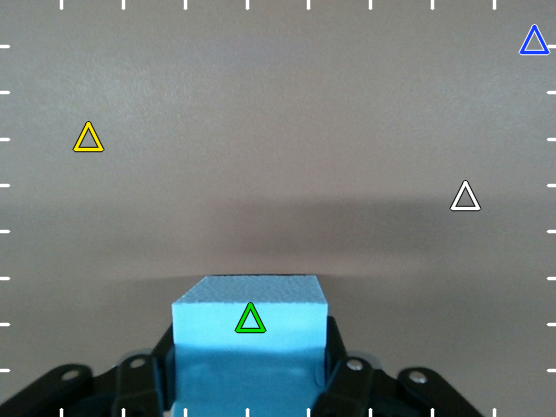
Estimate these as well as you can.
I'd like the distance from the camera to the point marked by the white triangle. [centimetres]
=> 18.2 centimetres.
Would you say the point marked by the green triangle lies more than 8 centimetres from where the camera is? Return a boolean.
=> True
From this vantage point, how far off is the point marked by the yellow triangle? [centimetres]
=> 17.3 centimetres.
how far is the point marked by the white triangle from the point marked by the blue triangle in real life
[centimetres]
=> 8.6 centimetres.
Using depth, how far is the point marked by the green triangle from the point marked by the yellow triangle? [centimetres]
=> 12.7 centimetres.
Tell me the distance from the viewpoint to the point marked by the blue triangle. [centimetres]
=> 17.2 centimetres.
